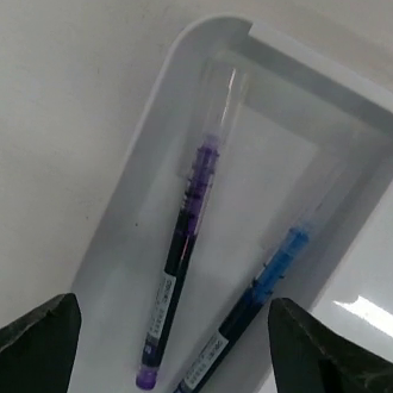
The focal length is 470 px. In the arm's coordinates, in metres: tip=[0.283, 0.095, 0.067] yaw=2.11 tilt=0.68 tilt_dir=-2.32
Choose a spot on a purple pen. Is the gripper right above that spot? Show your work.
Purple pen: pixel (174, 268)
Going straight down, the gripper lands at: (203, 268)
Gap right in the image ≈ -0.010 m
Gap up in the image ≈ 0.000 m
Image right, in the arm's axes = (cos(yaw), sin(yaw)) = (cos(2.11), sin(2.11)) = (-0.513, 0.858)
Image up, in the arm's axes = (-sin(yaw), cos(yaw)) = (-0.858, -0.513)
Move = gap right × image right + gap up × image up = -0.010 × (-0.513, 0.858) + 0.000 × (-0.858, -0.513) = (0.005, -0.009) m
Target = tip + move = (0.283, 0.095) + (0.005, -0.009) = (0.288, 0.086) m
Distance to move = √(0.005² + (-0.009)²) = 0.010 m
Lined up (within 0.02 m)? 0.010 < 0.02, so yes
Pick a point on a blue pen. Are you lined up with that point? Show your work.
Blue pen: pixel (233, 328)
Going straight down, the gripper lands at: (203, 268)
Gap right in the image ≈ 0.015 m
Gap up in the image ≈ -0.024 m
Image right, in the arm's axes = (cos(yaw), sin(yaw)) = (cos(2.11), sin(2.11)) = (-0.513, 0.858)
Image up, in the arm's axes = (-sin(yaw), cos(yaw)) = (-0.858, -0.513)
Move = gap right × image right + gap up × image up = 0.015 × (-0.513, 0.858) + (-0.024) × (-0.858, -0.513) = (0.013, 0.025) m
Target = tip + move = (0.283, 0.095) + (0.013, 0.025) = (0.296, 0.120) m
Distance to move = √(0.013² + 0.025²) = 0.028 m
Lined up (within 0.02 m)? 0.028 ≥ 0.02, so no
